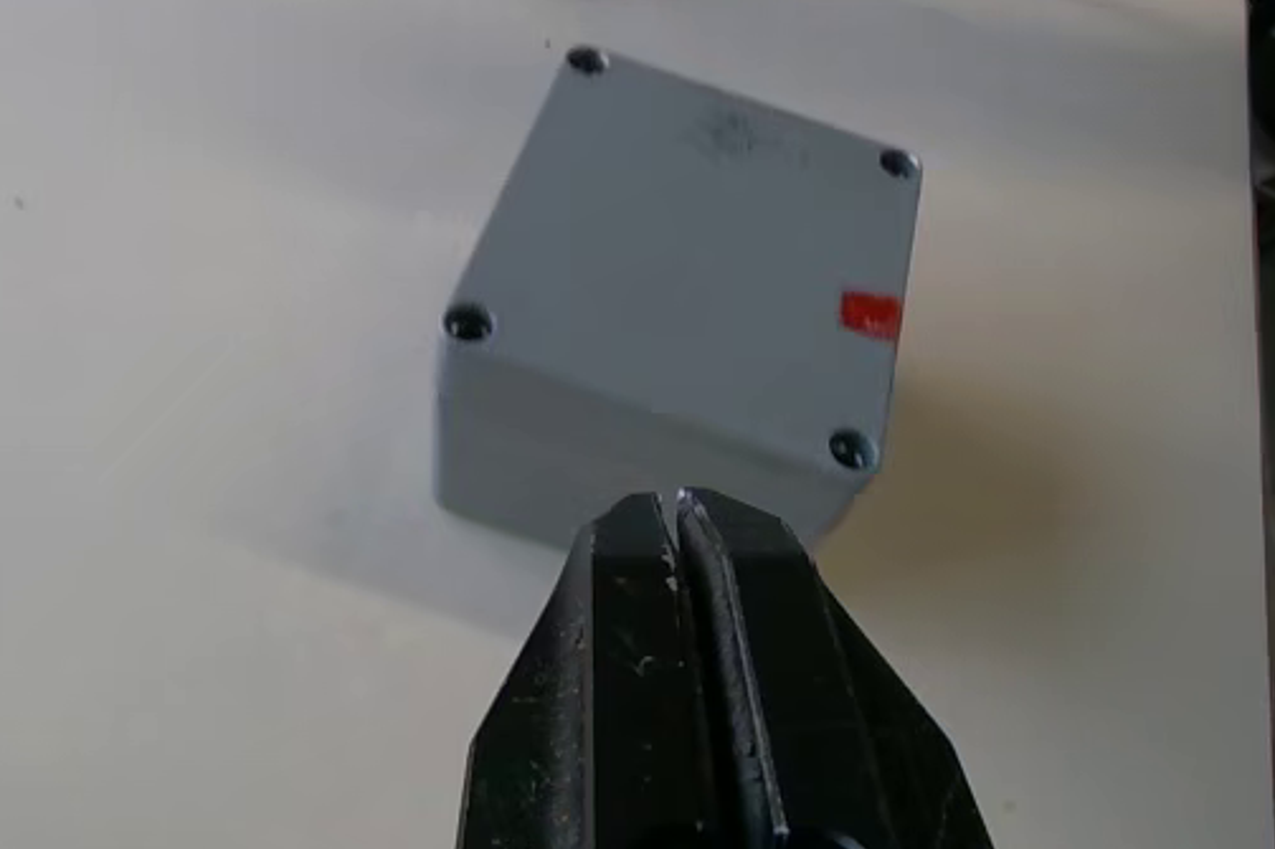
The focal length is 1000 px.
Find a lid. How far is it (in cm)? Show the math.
Position in the image: (703, 226)
Edges: (504, 192), (899, 322)
Size in pixels = √((899 - 504)² + (322 - 192)²) = 416 px
Physical size ≈ 6.9 cm
Distance = focal length × physical size / size in pixels = 1000 × 6.9 / 416 = 16.6 cm
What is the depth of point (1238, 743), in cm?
19.1
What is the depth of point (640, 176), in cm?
17.2
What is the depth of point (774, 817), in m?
0.058
